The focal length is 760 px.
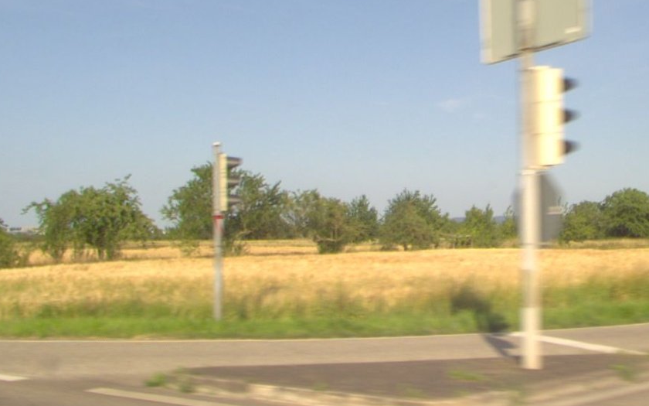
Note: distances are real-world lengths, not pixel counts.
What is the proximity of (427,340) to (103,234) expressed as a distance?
39.8 metres

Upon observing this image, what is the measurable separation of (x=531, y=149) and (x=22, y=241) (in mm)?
39815

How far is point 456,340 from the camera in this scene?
13640mm

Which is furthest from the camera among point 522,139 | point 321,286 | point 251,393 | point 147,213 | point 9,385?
point 147,213

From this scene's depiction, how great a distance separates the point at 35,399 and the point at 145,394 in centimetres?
111

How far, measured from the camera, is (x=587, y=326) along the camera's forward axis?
15.7 m

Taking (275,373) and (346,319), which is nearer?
(275,373)

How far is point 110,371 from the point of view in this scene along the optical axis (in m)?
10.6

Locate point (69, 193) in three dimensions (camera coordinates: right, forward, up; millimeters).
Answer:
(-15398, 49451, 477)

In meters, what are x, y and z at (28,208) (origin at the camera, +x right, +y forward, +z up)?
(-17.74, 49.23, -0.43)

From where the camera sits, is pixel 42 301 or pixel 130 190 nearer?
pixel 42 301

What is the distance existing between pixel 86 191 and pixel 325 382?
4342 centimetres

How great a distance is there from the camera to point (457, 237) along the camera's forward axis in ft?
216

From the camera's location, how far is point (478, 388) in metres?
7.53

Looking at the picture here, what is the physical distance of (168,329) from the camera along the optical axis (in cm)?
1504

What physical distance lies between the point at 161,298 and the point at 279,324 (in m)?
5.07

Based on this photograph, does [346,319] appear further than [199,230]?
No

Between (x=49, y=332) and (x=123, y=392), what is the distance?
7139 millimetres

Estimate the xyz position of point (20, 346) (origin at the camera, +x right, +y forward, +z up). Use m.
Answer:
(-5.15, 13.78, -2.40)

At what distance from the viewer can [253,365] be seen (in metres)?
9.88

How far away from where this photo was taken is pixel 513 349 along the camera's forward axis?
12.0 m

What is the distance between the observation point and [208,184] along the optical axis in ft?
180

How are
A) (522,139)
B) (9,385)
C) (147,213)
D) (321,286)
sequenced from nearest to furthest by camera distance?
(522,139)
(9,385)
(321,286)
(147,213)
